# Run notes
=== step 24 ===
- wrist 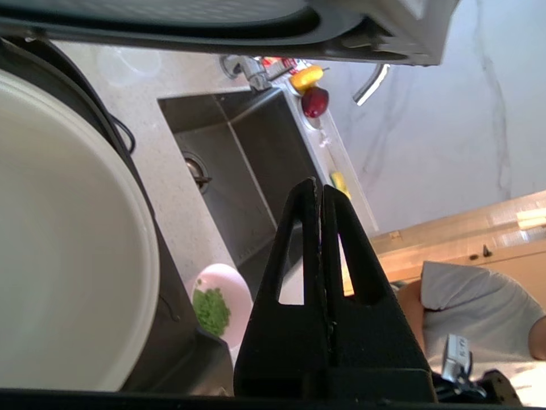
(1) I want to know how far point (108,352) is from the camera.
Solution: Maybe 25.6 centimetres.
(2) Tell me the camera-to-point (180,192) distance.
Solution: Maybe 56.7 centimetres.
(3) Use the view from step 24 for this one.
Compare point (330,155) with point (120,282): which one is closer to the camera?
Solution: Point (120,282) is the nearer one.
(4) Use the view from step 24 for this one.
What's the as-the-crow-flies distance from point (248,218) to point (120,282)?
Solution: Roughly 72.8 centimetres.
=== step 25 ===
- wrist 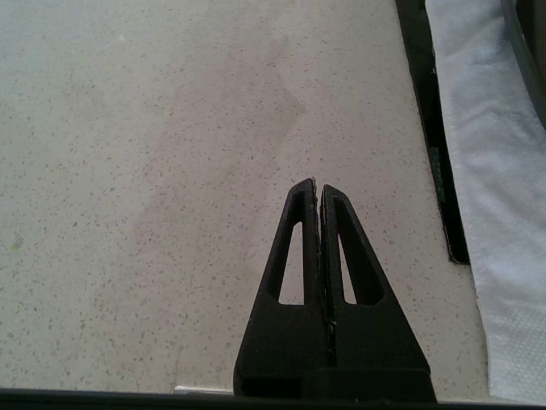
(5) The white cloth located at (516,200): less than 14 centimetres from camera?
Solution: No
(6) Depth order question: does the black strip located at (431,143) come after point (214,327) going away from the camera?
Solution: Yes
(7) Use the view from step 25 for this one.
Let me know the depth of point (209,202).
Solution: The camera is 36.0 centimetres from point (209,202).
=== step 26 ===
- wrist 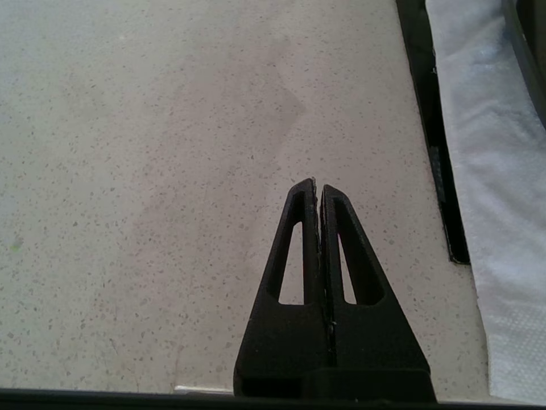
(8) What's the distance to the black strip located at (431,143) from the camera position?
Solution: The camera is 38.1 centimetres from the black strip located at (431,143).
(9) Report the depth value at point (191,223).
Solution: Around 34.8 centimetres.
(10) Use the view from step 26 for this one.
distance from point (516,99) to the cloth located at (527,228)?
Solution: Around 14.8 centimetres, point to point.
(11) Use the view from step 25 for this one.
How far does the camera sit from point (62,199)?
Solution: Around 37.4 centimetres.
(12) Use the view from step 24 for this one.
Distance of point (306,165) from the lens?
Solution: 107.5 centimetres from the camera.
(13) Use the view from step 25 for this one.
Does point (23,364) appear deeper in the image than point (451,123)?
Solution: No
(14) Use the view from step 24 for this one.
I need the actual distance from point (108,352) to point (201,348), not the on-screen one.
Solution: Just about 6.9 centimetres.
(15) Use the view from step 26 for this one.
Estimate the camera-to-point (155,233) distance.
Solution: I'd say 34.5 centimetres.
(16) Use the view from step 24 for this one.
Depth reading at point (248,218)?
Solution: It's 101.6 centimetres away.
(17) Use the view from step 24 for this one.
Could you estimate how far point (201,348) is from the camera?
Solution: 29.3 centimetres, roughly.
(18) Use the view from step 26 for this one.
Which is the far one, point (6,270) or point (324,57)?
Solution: Point (324,57) is deeper.
